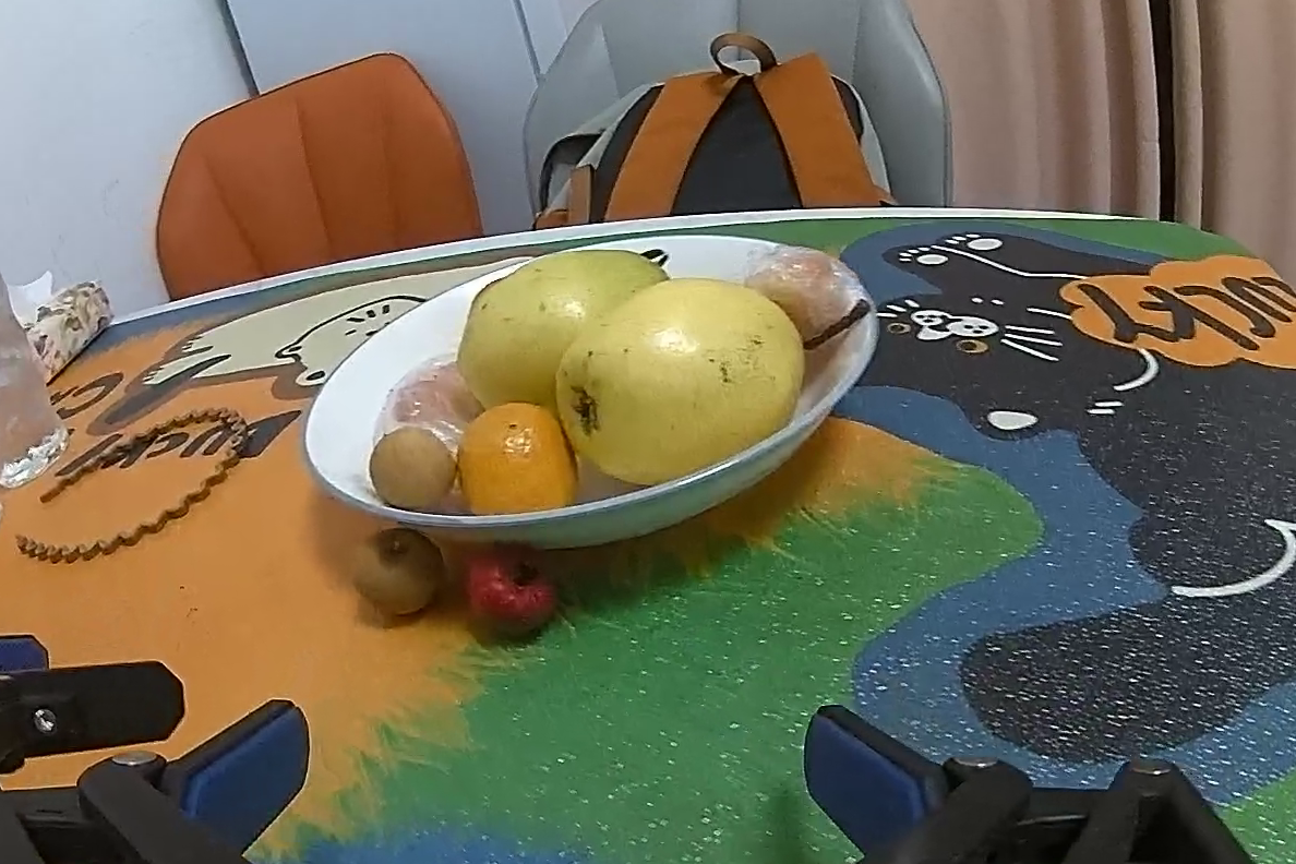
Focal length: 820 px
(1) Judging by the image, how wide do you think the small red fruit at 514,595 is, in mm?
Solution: About 23 mm.
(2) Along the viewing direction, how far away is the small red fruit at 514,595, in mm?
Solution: 217 mm or so.
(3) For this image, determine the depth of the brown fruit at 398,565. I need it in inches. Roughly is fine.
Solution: The brown fruit at 398,565 sits about 9 in away.
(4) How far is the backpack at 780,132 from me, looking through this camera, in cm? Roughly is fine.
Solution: Roughly 66 cm from the viewpoint.
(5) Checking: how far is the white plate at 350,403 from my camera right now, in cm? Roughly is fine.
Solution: 30 cm, roughly.
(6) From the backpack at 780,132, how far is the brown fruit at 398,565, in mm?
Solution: Looks like 614 mm.
